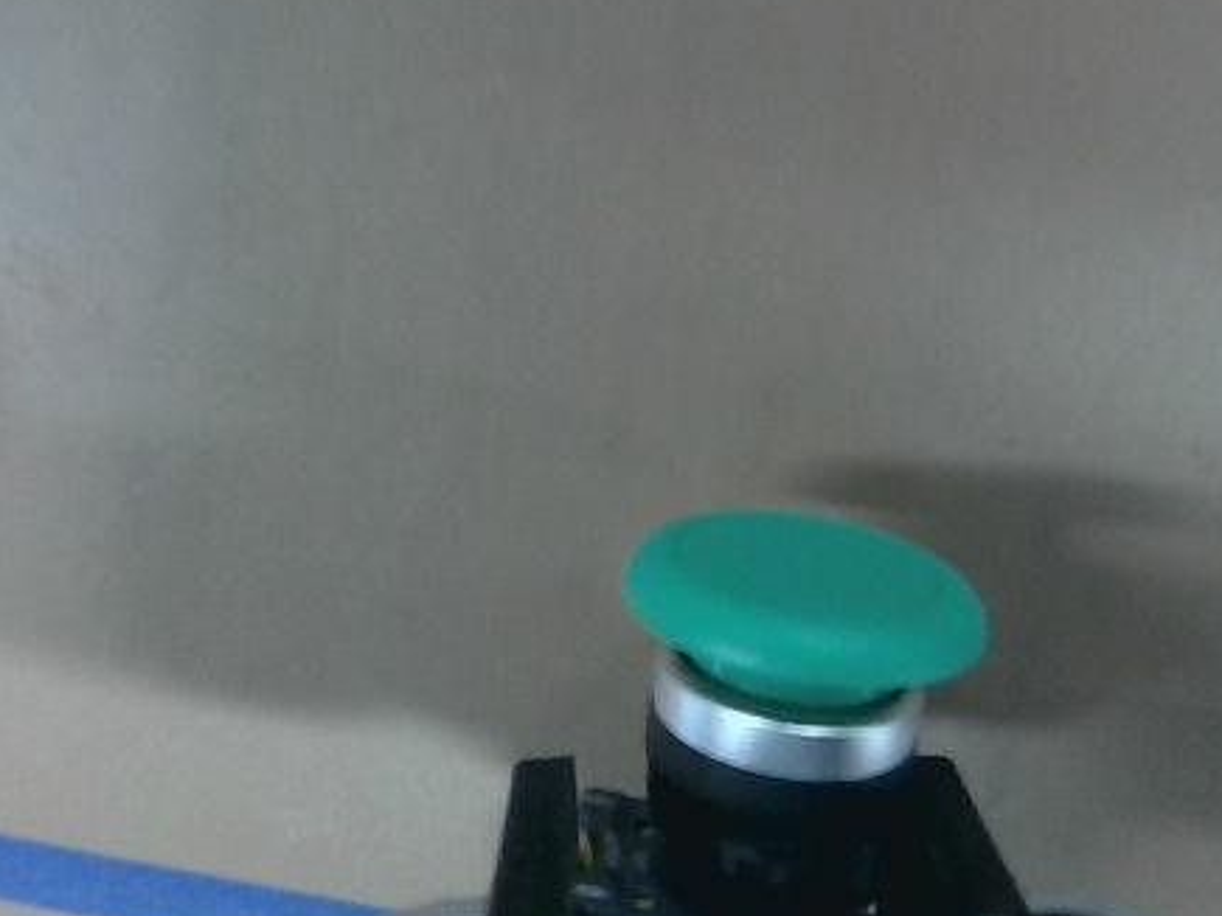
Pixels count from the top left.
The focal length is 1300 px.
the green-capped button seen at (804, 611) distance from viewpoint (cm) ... 14
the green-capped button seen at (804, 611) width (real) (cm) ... 4
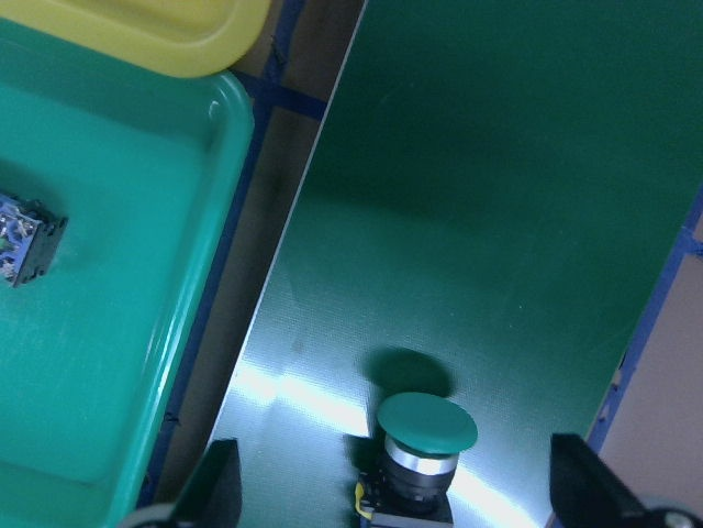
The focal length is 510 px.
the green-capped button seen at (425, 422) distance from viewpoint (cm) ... 20
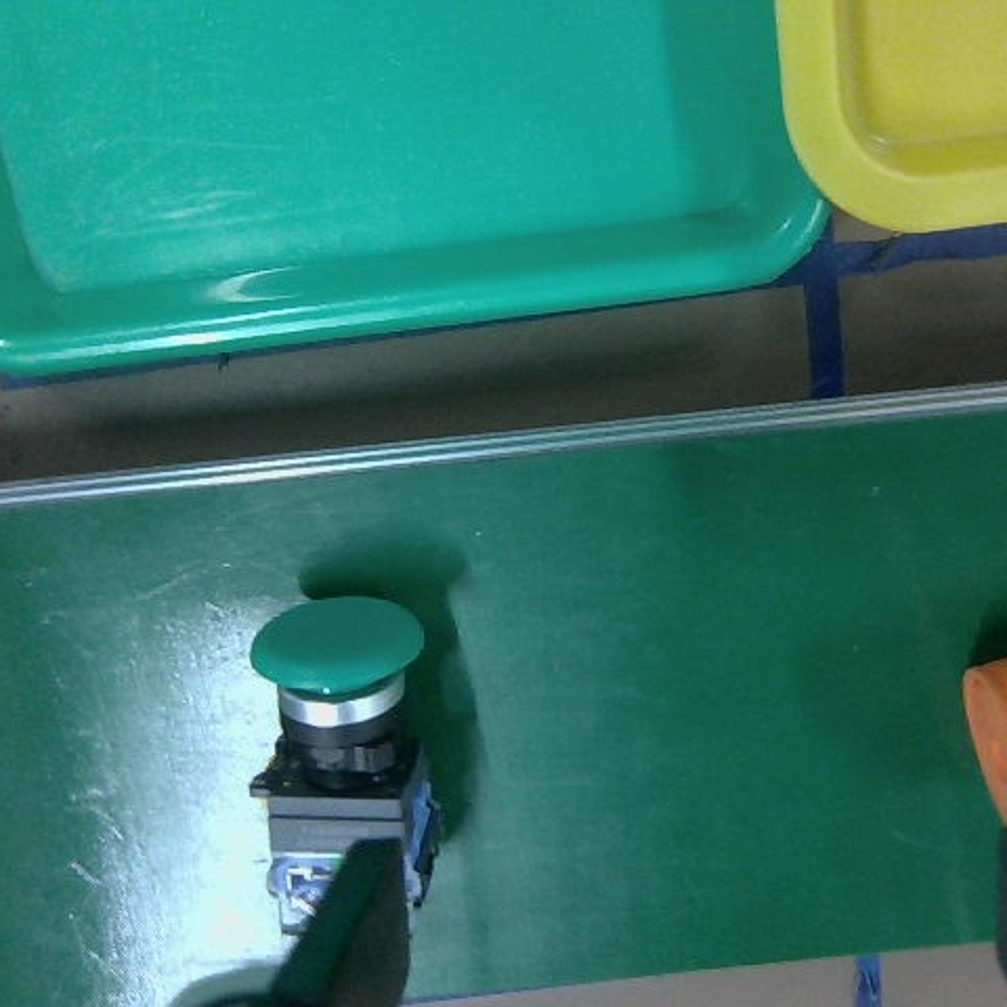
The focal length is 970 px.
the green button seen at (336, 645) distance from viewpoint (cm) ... 22
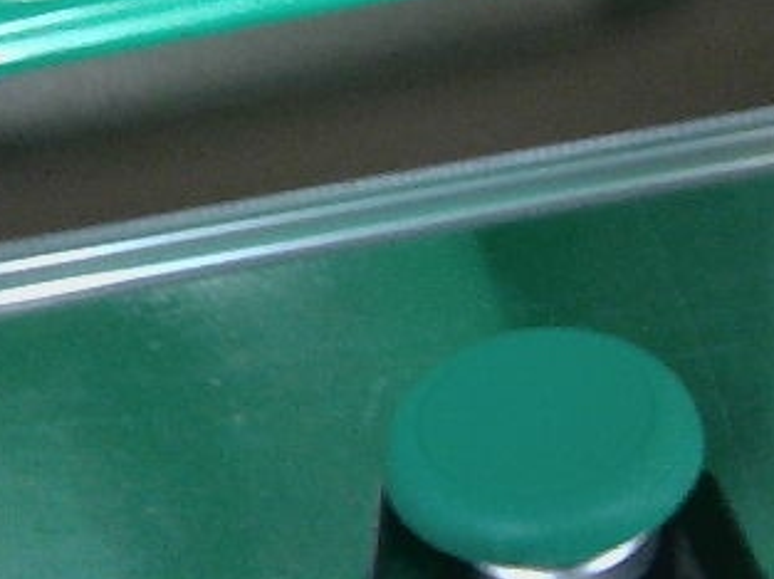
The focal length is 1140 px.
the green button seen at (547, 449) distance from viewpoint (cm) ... 14
